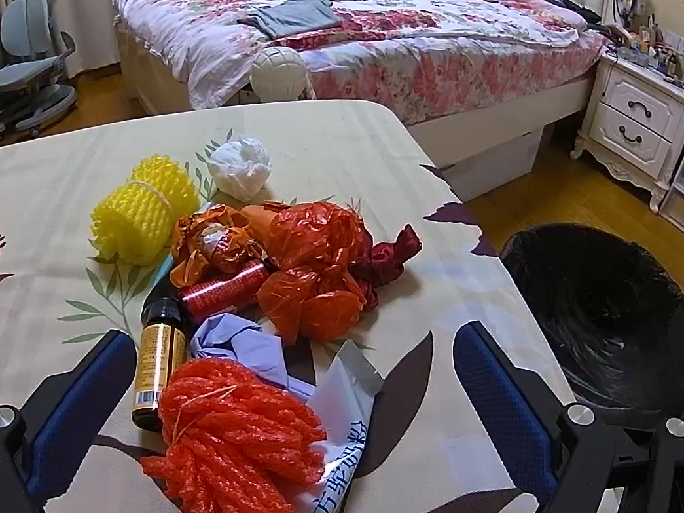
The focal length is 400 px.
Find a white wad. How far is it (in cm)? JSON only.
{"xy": [241, 166], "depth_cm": 28.7}
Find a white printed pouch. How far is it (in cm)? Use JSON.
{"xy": [340, 441], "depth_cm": 14.6}
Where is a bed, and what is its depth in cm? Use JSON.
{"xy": [353, 50], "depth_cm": 72.6}
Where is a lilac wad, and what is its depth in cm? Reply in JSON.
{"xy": [241, 343], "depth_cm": 18.7}
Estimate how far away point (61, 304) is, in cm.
22.7
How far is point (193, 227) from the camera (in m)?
0.22
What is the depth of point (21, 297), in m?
0.23
